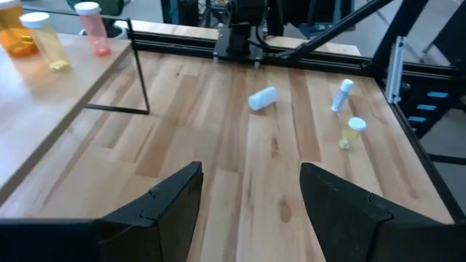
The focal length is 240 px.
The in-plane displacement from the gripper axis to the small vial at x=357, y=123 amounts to 19.5 centimetres right and 6.4 centimetres down.
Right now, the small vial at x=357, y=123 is 34.8 centimetres from the gripper tips.
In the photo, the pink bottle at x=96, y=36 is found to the left of the gripper.
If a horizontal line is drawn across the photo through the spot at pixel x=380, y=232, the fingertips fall above it.
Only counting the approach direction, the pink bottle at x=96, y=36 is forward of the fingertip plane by 24.0 centimetres.
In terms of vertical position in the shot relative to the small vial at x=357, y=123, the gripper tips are further down.
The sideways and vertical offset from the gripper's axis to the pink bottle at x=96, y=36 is 19.5 centimetres left and 7.0 centimetres up.
